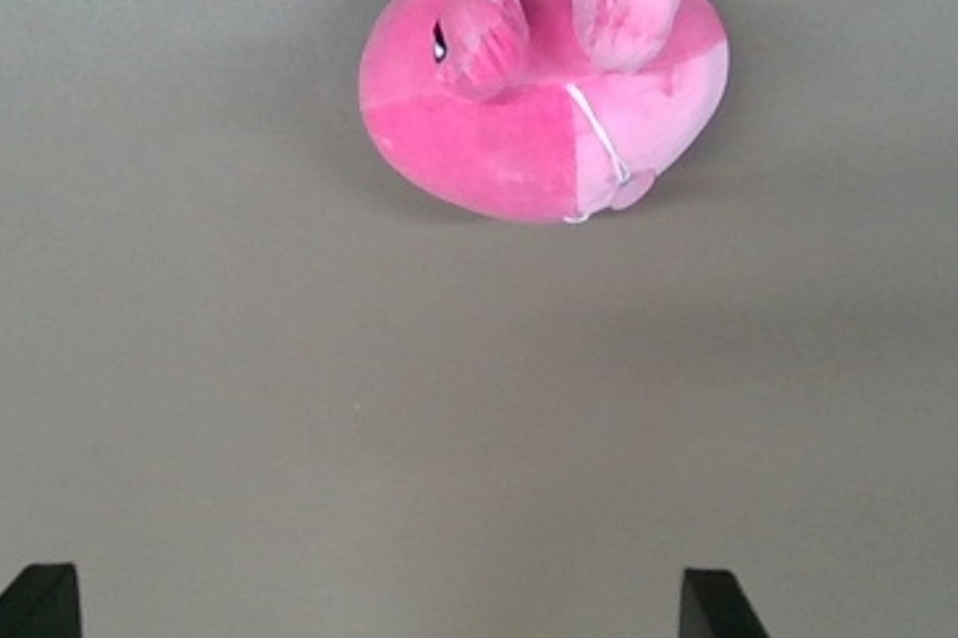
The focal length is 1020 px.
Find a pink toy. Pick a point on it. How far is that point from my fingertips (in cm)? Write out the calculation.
Where the fingertips would meet: at (380, 629), depth ≈ 16.4 cm
Pink toy: at (544, 74), depth ≈ 46.6 cm
Forward = object depth - fingertip depth = 46.6 - 16.4 = 30.2 cm
Right of the fingertips ≈ 5.6 cm
Down from the fingertips ≈ -14.0 cm
Total distance = sqrt(forward^2 + right^2 + down^2) = sqrt(30.2^2 + 5.6^2 + (-14.0)^2) = 33.8 cm
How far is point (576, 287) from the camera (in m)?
0.638
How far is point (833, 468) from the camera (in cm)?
65.4
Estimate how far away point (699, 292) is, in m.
0.636
